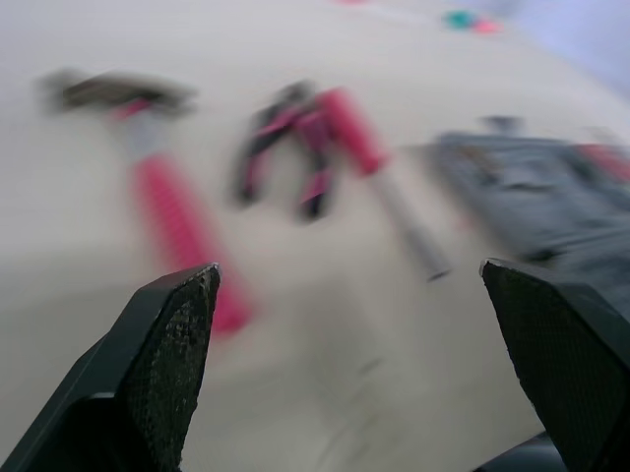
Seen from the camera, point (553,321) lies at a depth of 7.3 centimetres.
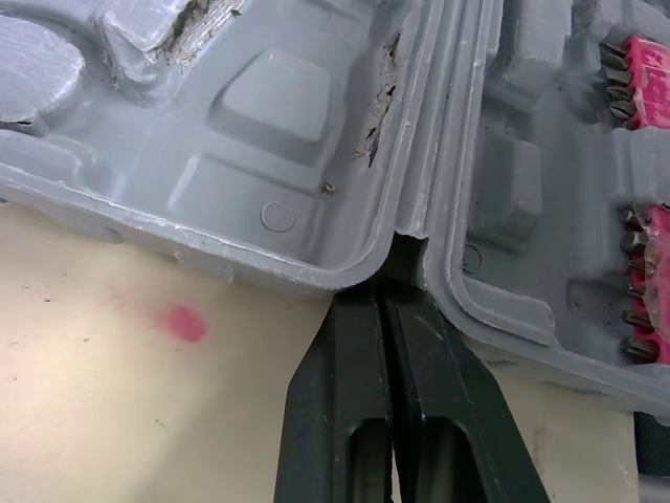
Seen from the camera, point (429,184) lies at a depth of 8.9 centimetres.
